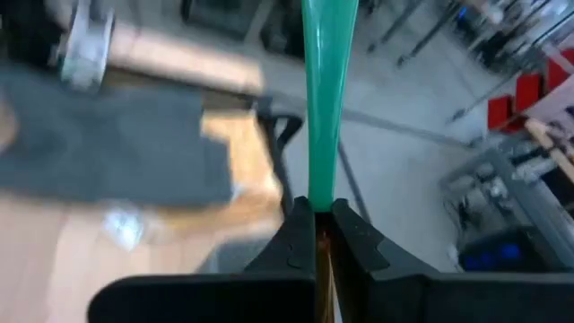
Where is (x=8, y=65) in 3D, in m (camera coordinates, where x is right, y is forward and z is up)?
(-0.350, 0.358, 0.121)

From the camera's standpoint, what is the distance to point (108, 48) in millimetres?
474

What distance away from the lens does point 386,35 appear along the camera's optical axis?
10.888ft

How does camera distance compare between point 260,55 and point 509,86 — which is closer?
point 260,55

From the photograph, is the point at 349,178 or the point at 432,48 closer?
the point at 349,178

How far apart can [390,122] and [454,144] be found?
0.988 meters

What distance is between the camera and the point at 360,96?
8.811 feet

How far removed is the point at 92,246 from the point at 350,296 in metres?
0.377

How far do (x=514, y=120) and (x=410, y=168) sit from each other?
1534mm

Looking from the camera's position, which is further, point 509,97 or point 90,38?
point 509,97

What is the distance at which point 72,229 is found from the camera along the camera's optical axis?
0.340 meters

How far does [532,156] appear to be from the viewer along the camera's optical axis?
2.205 m

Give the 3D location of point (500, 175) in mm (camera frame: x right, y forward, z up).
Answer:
(1591, 2144, -94)

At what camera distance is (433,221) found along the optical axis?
219.2cm

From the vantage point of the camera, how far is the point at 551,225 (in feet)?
6.073

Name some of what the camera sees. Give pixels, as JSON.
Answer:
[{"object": "upright green-handled utensil", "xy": [326, 99]}]

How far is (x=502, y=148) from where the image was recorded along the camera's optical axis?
2.175m

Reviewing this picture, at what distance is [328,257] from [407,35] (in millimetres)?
4774
